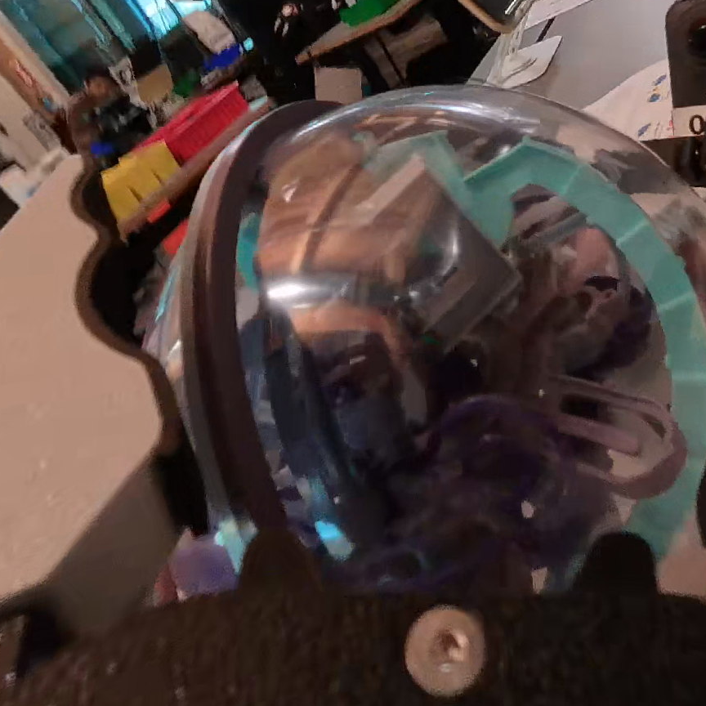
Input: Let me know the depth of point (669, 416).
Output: 13.0 centimeters
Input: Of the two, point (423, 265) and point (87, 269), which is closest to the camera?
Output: point (87, 269)
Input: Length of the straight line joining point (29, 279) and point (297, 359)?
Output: 4.4 centimeters
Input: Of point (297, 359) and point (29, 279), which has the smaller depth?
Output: point (29, 279)
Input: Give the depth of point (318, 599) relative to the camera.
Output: 6.0 centimeters
